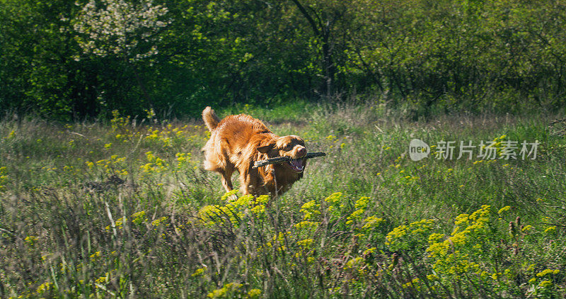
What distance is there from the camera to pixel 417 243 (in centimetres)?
774

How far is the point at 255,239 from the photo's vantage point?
6289 millimetres

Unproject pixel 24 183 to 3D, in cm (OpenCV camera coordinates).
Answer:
(-305, 40, 1116)

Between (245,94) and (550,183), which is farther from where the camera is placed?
(245,94)

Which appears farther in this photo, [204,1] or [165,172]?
[204,1]

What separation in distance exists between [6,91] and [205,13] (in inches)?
281

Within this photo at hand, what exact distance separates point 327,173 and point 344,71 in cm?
1784

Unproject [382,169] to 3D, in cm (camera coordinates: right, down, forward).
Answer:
(125, 25, 1192)

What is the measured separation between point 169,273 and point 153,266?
14cm

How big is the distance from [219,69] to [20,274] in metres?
25.0

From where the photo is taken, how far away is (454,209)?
9.73m

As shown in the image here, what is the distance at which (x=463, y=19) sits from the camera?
22.7m

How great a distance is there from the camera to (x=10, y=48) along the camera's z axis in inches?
867

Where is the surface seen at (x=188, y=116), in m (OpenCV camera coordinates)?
(-2.47, -0.86, 24.75)

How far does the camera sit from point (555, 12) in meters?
22.7

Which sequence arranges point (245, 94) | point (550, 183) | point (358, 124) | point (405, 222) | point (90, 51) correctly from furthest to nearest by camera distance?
1. point (245, 94)
2. point (90, 51)
3. point (358, 124)
4. point (550, 183)
5. point (405, 222)

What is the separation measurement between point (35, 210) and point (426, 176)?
4.85 metres

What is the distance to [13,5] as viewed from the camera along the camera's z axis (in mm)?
22109

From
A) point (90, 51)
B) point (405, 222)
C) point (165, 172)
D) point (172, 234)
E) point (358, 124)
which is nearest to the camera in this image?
point (172, 234)

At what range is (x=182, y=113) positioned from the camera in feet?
84.2

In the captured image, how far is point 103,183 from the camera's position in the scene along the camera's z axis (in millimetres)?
8844

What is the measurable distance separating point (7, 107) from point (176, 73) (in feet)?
15.0
